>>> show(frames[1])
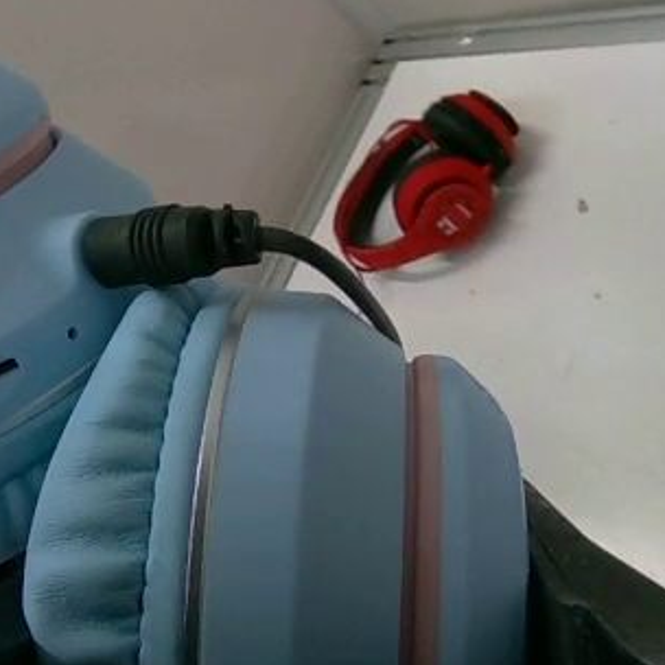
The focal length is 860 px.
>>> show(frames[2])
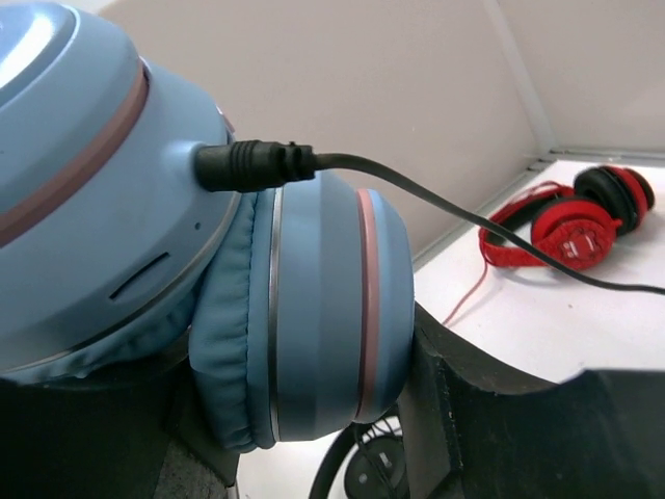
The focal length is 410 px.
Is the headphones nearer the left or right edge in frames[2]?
Right.
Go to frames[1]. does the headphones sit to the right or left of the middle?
Right.
